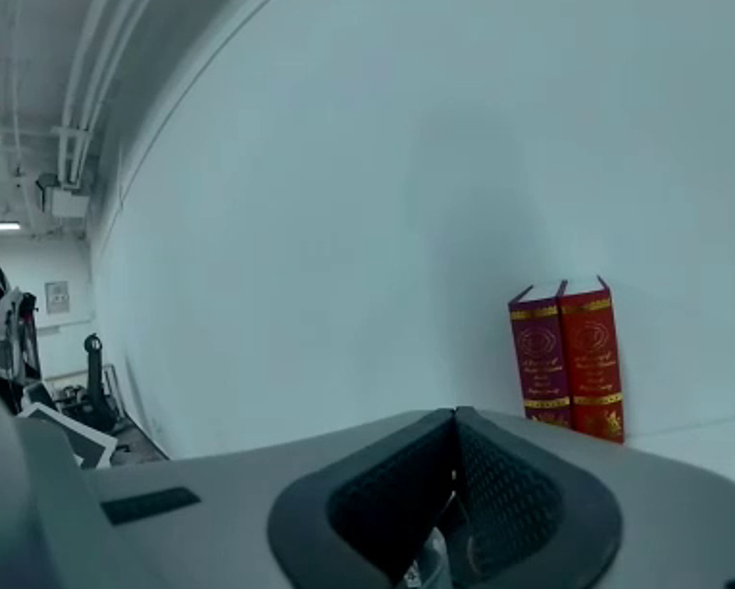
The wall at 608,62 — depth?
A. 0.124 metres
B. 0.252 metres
B. 0.252 metres
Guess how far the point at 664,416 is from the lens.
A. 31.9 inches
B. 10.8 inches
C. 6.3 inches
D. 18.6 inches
B. 10.8 inches
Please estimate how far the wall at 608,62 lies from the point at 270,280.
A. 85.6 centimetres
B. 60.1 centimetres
A. 85.6 centimetres
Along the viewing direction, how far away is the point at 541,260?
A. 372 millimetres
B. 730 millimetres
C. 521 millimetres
A. 372 millimetres
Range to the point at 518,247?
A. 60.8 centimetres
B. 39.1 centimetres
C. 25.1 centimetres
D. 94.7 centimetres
B. 39.1 centimetres
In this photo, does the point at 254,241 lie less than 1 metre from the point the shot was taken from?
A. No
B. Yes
B. Yes
